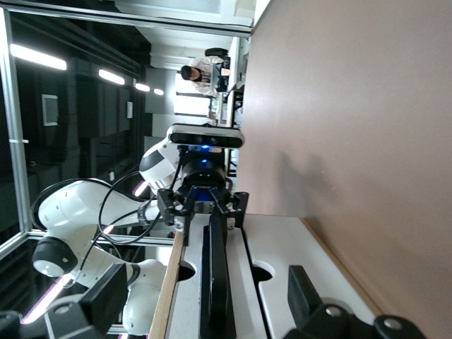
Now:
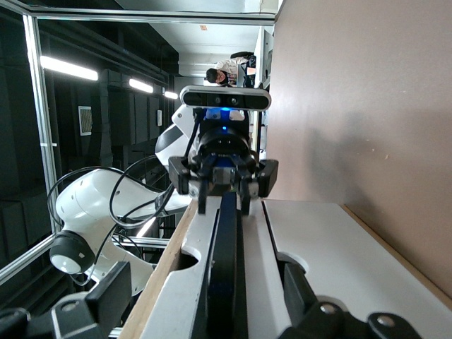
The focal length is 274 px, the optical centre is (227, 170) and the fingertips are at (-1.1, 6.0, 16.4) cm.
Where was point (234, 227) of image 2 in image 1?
[222, 251]
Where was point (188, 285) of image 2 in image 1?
[191, 292]
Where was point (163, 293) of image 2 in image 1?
[175, 298]
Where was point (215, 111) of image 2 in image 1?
[197, 146]
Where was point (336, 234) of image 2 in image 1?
[296, 245]
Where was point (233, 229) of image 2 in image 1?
[222, 253]
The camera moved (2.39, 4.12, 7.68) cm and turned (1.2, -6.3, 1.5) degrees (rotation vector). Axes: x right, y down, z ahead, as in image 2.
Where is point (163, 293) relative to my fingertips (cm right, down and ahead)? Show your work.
Same point in image 1: (175, 298)
Lens distortion: small
With the camera's turn undone = (175, 298) rotated by (-1.2, 6.3, -1.5) degrees = (209, 304)
Disparity in x = 209 - 163 = 46 px
Pixels from centre = 209 - 227 = -18 px
Depth = (focal length * move right - pixels from centre * move ahead) / disparity = (274 * 2.39 - (-18) * 7.68) / 46 = (654.86 - (-138.24)) / 46 = 793.1 / 46 = 17.2 cm
Right of the camera = (x - centre x) * depth / focal length = (163 - 227) * 17.2 / 274 = -4.0 cm
Down from the camera = (y - centre y) * depth / focal length = (293 - 170) * 17.2 / 274 = 7.7 cm
From the fingertips = (right, down, depth) - fingertips = (-4.0, 7.7, 17.2) - (-1.1, 6.0, 16.4) = (-2.9, 1.7, 0.8) cm
Would the fingertips close on that exact spot? no
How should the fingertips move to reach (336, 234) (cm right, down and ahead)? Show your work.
Same point in image 1: (296, 245)
Lens distortion: small
With the camera's turn undone = (296, 245) rotated by (-1.2, 6.3, -1.5) degrees = (332, 252)
Disparity in y = 252 - 234 = 18 px
Pixels from centre = 252 - 170 = 82 px
Depth = (focal length * move down - pixels from centre * move ahead) / disparity = (274 * 4.12 - 82 * 7.68) / 18 = (1128.88 - 629.76) / 18 = 499.12 / 18 = 27.7 cm
Right of the camera = (x - centre x) * depth / focal length = (336 - 227) * 27.7 / 274 = 11.0 cm
Down from the camera = (y - centre y) * depth / focal length = (234 - 170) * 27.7 / 274 = 6.5 cm
From the fingertips = (right, down, depth) - fingertips = (11.0, 6.5, 27.7) - (-1.1, 6.0, 16.4) = (12.1, 0.5, 11.3) cm
Would the fingertips close on that exact spot? no
